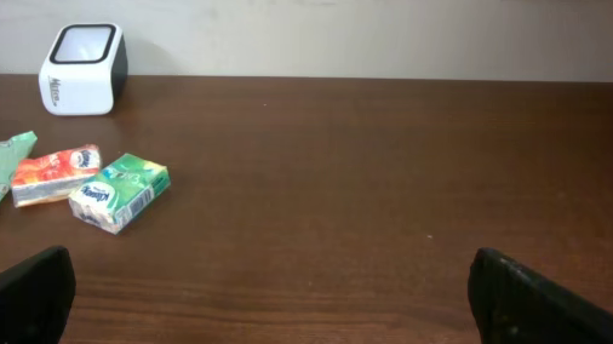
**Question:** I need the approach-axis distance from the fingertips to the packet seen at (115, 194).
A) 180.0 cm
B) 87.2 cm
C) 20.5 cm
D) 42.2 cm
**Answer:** C

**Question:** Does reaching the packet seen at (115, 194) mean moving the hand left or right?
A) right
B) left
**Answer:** B

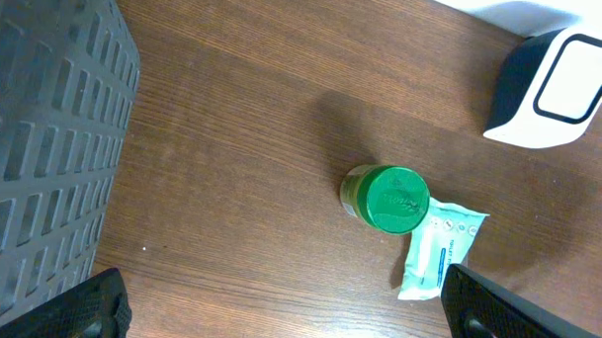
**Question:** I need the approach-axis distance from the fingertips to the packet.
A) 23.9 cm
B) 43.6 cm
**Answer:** A

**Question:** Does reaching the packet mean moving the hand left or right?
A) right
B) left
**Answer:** A

